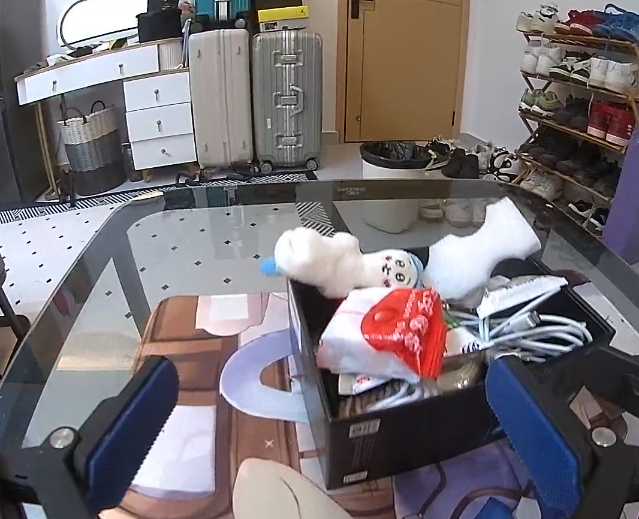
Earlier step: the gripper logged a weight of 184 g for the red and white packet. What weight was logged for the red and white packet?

The logged weight was 184 g.

Depth reading at the black box seen at (395, 427)?

14.5 centimetres.

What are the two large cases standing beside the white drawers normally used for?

Carrying belongings when travelling

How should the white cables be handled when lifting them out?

Lift the bundle gently and free any snagged loops so the cables aren't pulled tight or tangled.

Please estimate how far the shoe rack seen at (581, 105) lies from the spot at pixel (218, 272).

171.3 centimetres.

What's the distance to the bin seen at (389, 168) from the camera position?

117.5 centimetres.

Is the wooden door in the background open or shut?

The wooden door is shut.

